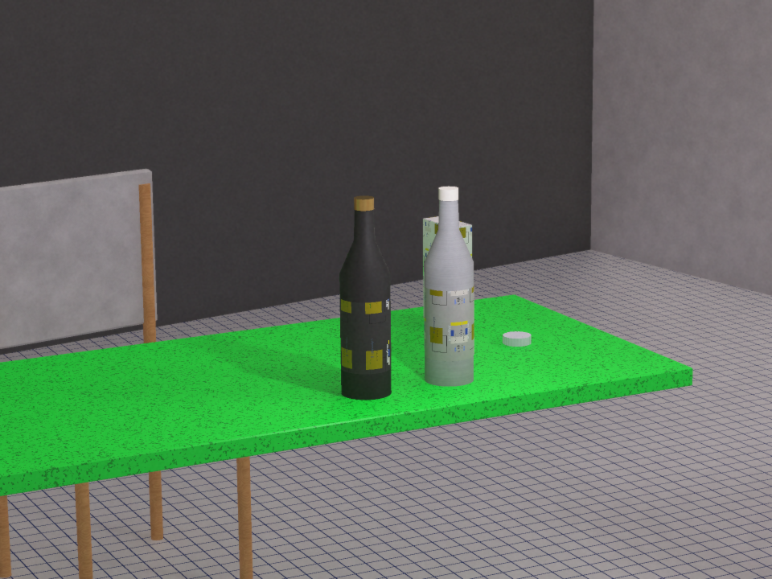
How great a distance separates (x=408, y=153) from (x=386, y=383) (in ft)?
13.197

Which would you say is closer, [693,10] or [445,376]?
[445,376]

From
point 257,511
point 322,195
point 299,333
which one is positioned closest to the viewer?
point 299,333

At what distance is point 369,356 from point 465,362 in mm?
167

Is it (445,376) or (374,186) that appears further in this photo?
(374,186)

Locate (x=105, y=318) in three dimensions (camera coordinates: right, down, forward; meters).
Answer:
(-0.613, 0.062, 4.644)

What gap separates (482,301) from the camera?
148.52 inches

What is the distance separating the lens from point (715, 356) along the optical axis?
629.6 centimetres

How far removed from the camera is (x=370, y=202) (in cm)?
313.5

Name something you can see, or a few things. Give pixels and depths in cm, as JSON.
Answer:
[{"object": "bottle", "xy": [449, 300], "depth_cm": 321.3}]

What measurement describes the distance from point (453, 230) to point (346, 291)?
19.5 centimetres

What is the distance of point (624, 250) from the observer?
7.589 meters

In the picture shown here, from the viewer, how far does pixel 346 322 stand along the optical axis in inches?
124.53

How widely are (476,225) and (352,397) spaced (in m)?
4.249

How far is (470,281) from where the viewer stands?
3223mm

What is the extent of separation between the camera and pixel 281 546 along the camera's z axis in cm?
477.3

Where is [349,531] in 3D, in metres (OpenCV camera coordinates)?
(-0.084, 0.554, 4.866)

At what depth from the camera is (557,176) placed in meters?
7.579
